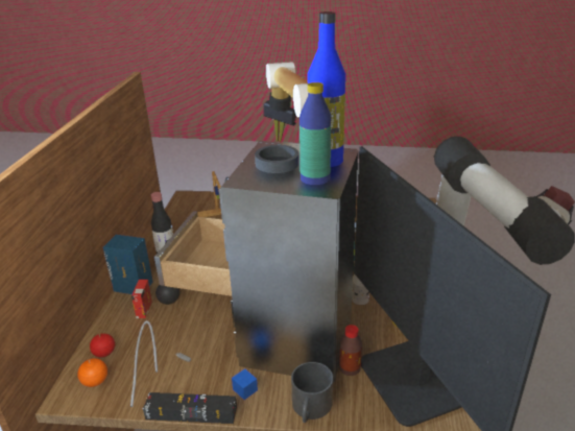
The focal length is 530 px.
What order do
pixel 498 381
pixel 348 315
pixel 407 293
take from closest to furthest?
1. pixel 498 381
2. pixel 407 293
3. pixel 348 315

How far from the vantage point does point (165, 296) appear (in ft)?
4.792

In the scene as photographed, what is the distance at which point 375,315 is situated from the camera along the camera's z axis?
143.2 centimetres

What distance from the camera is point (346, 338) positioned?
3.974 ft

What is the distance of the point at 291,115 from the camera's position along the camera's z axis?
1.758 m

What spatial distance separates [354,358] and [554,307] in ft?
5.379

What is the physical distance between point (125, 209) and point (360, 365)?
0.978 metres

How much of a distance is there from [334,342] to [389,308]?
0.166 meters

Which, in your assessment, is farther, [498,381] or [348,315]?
[348,315]

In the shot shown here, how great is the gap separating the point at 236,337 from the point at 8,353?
50.3 cm

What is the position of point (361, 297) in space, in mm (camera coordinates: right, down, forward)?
(205, 228, 1459)

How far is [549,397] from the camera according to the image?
199.7cm

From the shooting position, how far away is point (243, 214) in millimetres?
1061

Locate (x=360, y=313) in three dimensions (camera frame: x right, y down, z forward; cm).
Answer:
(20.0, 26.8, 144.1)

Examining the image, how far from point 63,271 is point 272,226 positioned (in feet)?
2.228

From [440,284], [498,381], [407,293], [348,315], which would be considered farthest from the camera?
[348,315]

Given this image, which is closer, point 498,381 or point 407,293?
point 498,381

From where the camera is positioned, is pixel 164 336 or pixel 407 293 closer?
pixel 407 293

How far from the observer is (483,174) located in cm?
122.3

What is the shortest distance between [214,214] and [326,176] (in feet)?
3.088

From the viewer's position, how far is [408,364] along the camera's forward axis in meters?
1.232

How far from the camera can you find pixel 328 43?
1004 millimetres

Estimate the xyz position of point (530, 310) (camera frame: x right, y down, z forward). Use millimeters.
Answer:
(366, 143, 785)
